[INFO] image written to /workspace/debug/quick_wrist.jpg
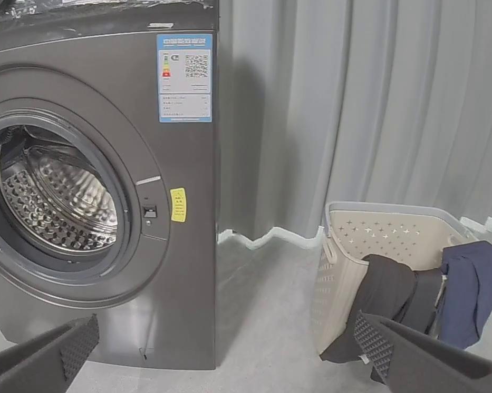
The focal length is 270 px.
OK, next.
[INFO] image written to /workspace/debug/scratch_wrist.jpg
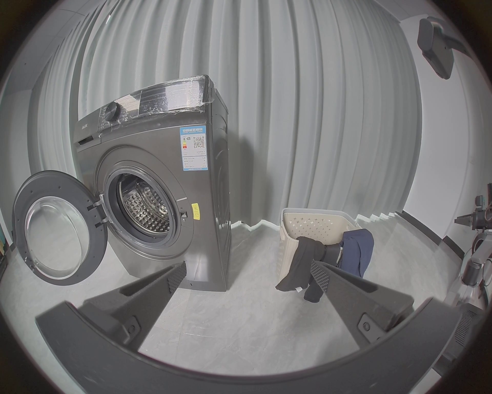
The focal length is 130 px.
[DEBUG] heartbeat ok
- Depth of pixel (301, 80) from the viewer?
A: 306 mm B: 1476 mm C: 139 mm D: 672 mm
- D
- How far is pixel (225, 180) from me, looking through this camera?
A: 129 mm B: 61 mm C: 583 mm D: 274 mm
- C
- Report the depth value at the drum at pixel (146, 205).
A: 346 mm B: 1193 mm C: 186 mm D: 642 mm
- D
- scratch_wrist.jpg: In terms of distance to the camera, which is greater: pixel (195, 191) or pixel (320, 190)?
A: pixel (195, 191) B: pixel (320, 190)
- B
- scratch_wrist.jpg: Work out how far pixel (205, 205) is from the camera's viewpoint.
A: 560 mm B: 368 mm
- B
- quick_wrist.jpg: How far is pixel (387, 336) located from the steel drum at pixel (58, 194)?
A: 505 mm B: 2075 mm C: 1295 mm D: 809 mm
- D
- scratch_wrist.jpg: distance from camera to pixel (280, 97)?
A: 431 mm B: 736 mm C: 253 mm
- B
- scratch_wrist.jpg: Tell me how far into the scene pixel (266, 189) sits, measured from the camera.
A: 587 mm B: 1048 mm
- B
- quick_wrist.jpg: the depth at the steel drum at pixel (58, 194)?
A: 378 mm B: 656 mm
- B
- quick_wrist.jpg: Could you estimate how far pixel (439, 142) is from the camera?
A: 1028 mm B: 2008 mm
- A
